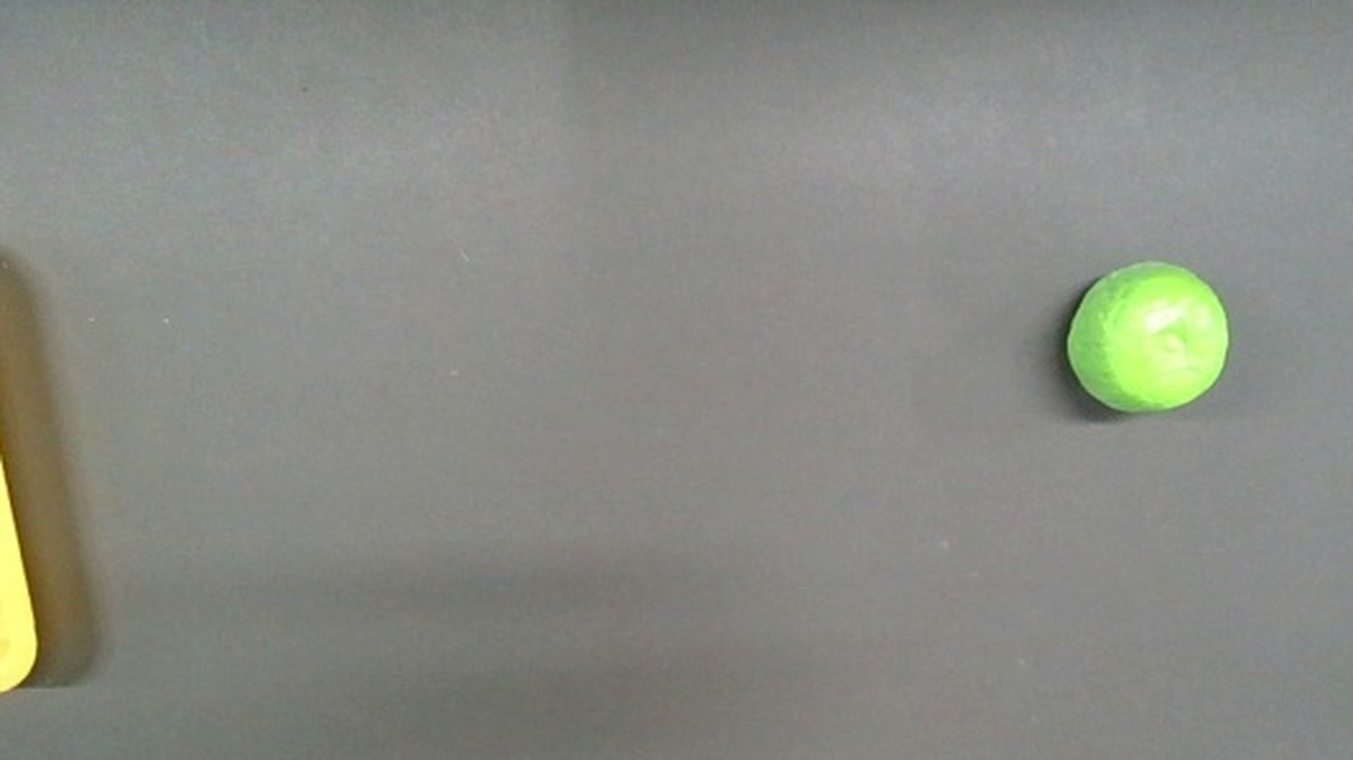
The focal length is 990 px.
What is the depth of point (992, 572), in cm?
56.8
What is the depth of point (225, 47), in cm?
51.2
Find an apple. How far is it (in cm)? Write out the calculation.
Position in the image: (1147, 337)
Endpoints: (1066, 337), (1229, 337)
Size in the image = 1229 - 1066 = 163 px
Physical size ~ 7.7 cm
Distance = focal length * physical size / size in the image = 990 * 7.7 / 163 = 46.8 cm
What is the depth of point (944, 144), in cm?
51.3
